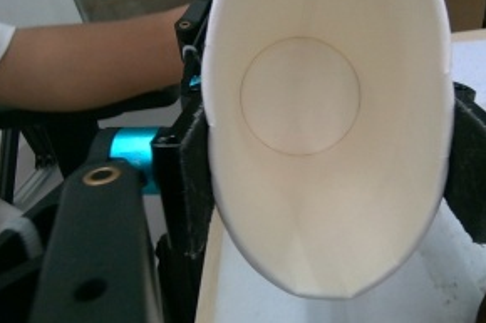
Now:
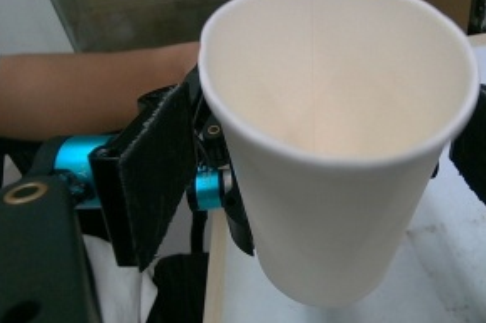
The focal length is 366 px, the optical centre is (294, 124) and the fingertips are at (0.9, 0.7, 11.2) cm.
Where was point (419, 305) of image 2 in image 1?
[409, 281]
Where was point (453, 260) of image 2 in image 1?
[446, 240]
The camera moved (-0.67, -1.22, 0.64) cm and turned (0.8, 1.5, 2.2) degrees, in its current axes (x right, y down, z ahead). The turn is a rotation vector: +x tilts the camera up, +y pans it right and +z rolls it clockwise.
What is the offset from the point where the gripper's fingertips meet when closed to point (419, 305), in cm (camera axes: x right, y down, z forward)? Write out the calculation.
In image 1: (409, 281)
Lens distortion: small
Corrected for the turn = (409, 281) rotated by (-0.8, -1.5, -2.2) degrees = (405, 281)
Parallax in y = 281 - 305 = -24 px
Pixels from centre = 281 - 124 = 157 px
Depth = (focal length * move down - pixels from centre * move ahead) / parallax = (366 * (-1.22) - 157 * 0.64) / (-24) = (-446.52 - 100.48) / (-24) = -547 / (-24) = 22.8 cm
Right of the camera ≈ 7.9 cm
Down from the camera ≈ 11.4 cm
From the fingertips = (right, down, depth) - fingertips = (7.9, 11.4, 22.8) - (0.9, 0.7, 11.2) = (7.0, 10.7, 11.6) cm
Is that point where the fingertips would close? no
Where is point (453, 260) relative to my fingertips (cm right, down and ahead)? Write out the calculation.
In image 1: (446, 240)
Lens distortion: small
Corrected for the turn = (446, 240) rotated by (-0.8, -1.5, -2.2) degrees = (440, 239)
Parallax in y = 239 - 260 = -21 px
Pixels from centre = 239 - 124 = 115 px
Depth = (focal length * move down - pixels from centre * move ahead) / parallax = (366 * (-1.22) - 115 * 0.64) / (-21) = (-446.52 - 73.6) / (-21) = -520.12 / (-21) = 24.8 cm
Right of the camera ≈ 10.9 cm
Down from the camera ≈ 9.3 cm
From the fingertips = (right, down, depth) - fingertips = (10.9, 9.3, 24.8) - (0.9, 0.7, 11.2) = (10.0, 8.6, 13.6) cm
Is that point where the fingertips would close? no
